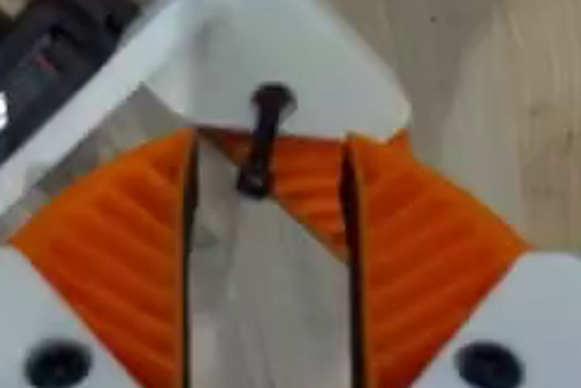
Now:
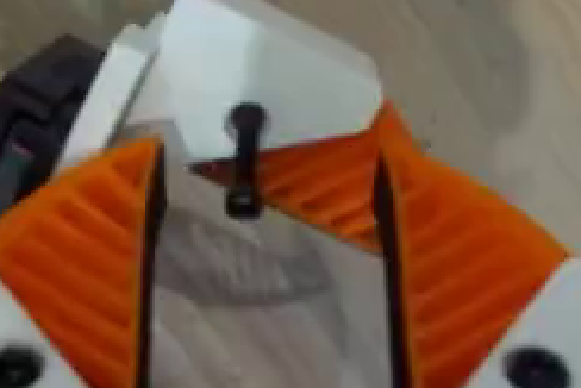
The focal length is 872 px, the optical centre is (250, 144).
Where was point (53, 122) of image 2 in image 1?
[87, 47]
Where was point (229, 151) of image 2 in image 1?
[247, 126]
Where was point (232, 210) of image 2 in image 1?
[242, 189]
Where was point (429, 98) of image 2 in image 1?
hidden
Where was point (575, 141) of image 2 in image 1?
[487, 178]
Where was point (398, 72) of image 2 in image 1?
hidden
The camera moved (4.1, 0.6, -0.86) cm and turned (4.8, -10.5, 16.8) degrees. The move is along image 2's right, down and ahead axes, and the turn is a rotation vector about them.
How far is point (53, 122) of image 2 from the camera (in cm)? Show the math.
Same point in image 1: (87, 47)
Lens distortion: small
Without the rotation = (87, 47) rotated by (-4.8, 10.5, -16.8) degrees = (237, 148)
Shift in x = 237 - 53 = 184 px
Pixels from centre = 237 - 250 = -13 px
Depth = (focal length * move right - pixels from centre * move ahead) / shift = (872 * 4.1 - (-13) * (-0.86)) / 184 = (3575.2 - 11.18) / 184 = 3564.02 / 184 = 19.4 cm
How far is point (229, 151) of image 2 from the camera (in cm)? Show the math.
Same point in image 1: (247, 126)
Lens distortion: small
Without the rotation = (247, 126) rotated by (-4.8, 10.5, -16.8) degrees = (412, 177)
Shift in x = 412 - 229 = 183 px
Pixels from centre = 412 - 250 = 162 px
Depth = (focal length * move right - pixels from centre * move ahead) / shift = (872 * 4.1 - 162 * (-0.86)) / 183 = (3575.2 - (-139.32)) / 183 = 3714.52 / 183 = 20.3 cm
